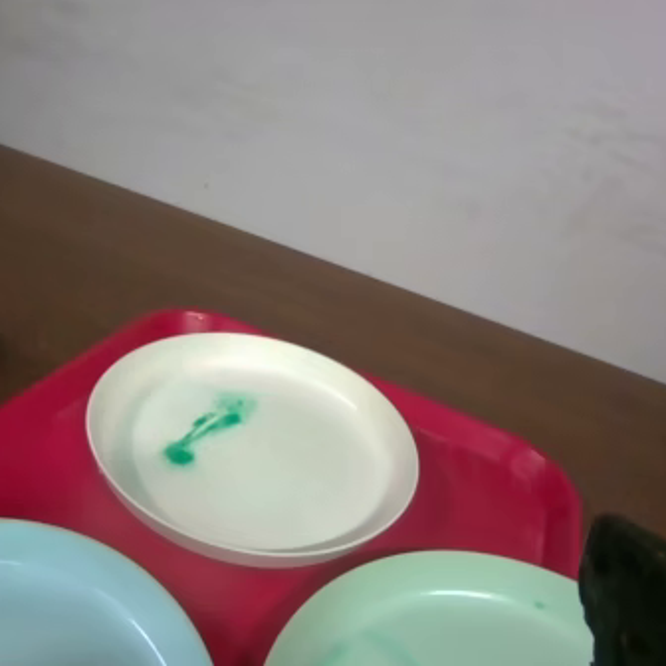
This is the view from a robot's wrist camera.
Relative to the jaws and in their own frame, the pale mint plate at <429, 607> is 0.07 m right, 0.18 m down and 0.14 m forward.
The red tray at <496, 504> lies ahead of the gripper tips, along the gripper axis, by 0.23 m.
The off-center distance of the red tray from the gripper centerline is 0.13 m right.
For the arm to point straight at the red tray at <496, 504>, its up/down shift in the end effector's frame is 0.19 m down.
